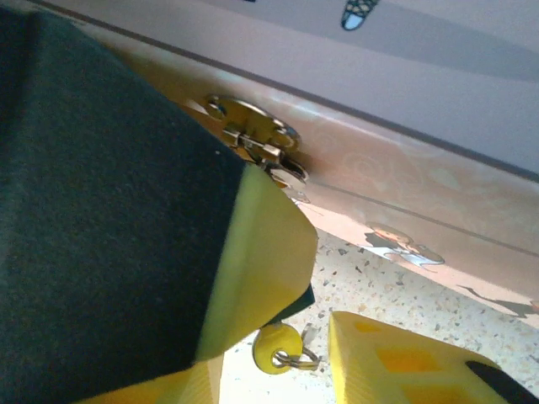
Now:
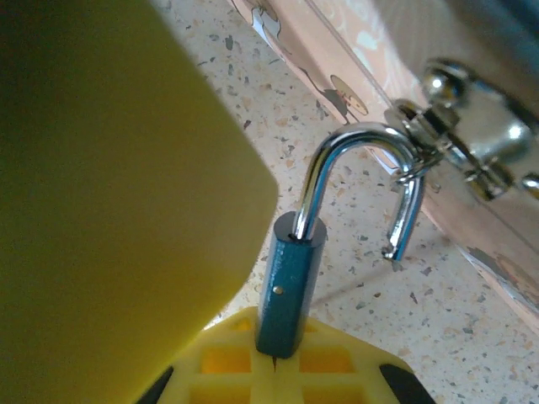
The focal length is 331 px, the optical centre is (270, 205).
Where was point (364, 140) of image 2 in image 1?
moved
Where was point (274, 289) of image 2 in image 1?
moved
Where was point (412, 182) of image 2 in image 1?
moved
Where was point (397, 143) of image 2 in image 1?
moved
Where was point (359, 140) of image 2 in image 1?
moved
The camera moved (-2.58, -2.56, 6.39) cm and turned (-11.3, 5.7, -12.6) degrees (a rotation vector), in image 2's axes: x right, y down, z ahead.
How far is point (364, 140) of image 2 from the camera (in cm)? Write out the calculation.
Same point in image 1: it moved, so can't triangulate
Depth by eye ≈ 5.7 cm
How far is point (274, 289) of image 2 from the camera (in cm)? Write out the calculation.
Same point in image 1: it moved, so can't triangulate
Depth by eye ≈ 6.2 cm
